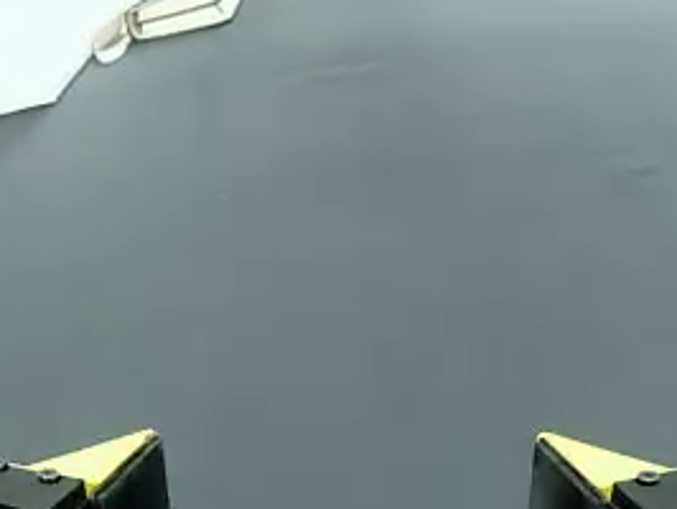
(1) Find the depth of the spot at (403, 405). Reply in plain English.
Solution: The camera sees the spot at (403, 405) at a depth of 268 mm.
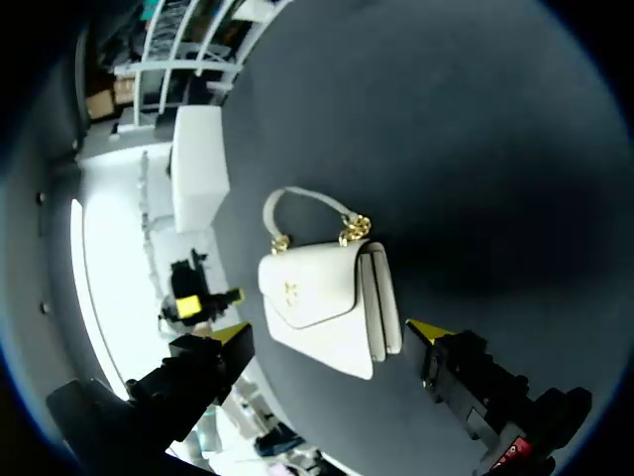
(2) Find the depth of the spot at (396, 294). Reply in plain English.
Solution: The camera sees the spot at (396, 294) at a depth of 202 mm.
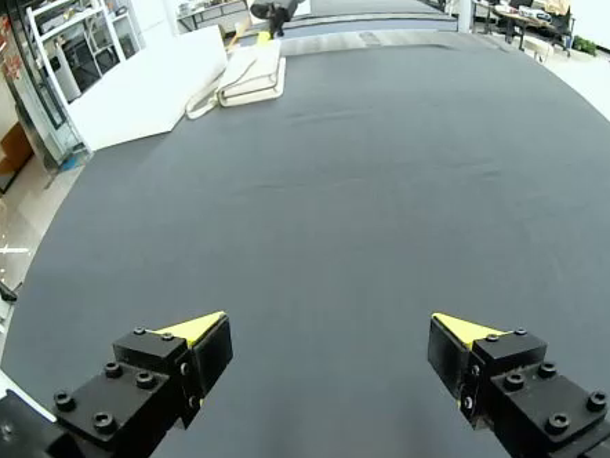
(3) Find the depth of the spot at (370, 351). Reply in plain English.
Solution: The camera sees the spot at (370, 351) at a depth of 235 mm.
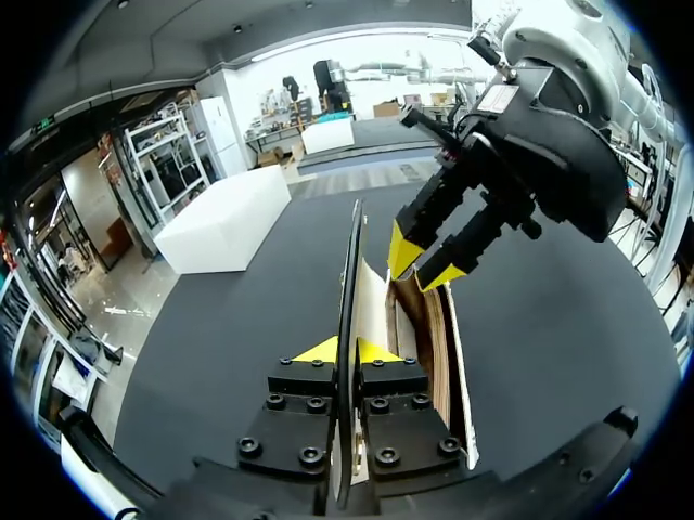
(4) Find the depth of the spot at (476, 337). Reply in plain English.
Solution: The camera sees the spot at (476, 337) at a depth of 289 mm.
